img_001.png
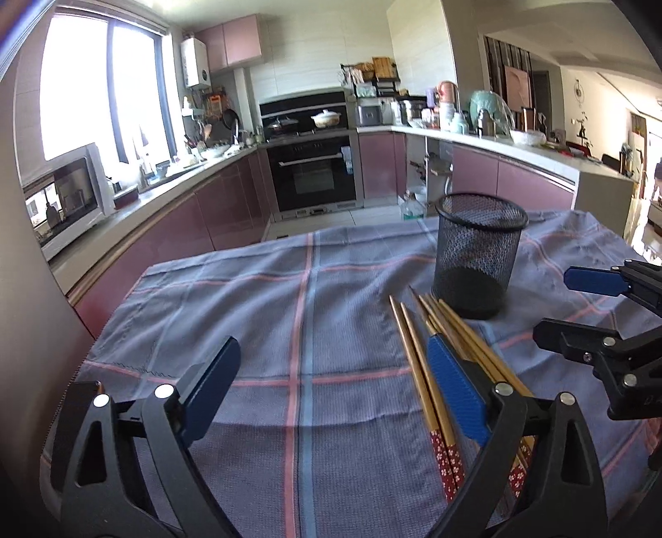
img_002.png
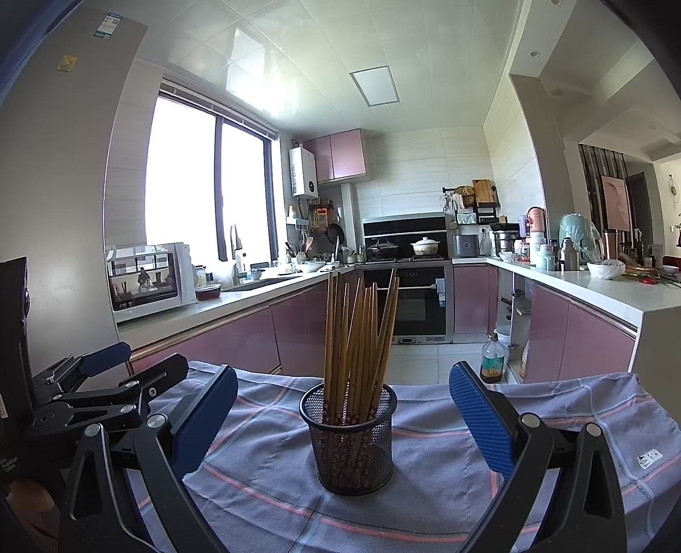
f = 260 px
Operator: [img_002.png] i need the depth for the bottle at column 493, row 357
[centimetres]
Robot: 149.9
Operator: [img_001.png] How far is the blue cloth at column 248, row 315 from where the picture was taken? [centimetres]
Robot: 25.9
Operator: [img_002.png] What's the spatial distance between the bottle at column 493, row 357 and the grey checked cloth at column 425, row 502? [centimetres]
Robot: 163.2
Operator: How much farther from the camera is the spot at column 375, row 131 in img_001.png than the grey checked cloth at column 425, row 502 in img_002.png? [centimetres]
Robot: 188.8
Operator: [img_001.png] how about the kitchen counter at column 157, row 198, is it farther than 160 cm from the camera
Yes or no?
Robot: No
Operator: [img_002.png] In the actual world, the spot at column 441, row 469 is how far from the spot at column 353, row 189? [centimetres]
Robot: 299.3
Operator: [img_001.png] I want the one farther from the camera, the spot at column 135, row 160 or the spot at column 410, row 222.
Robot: spot at column 135, row 160
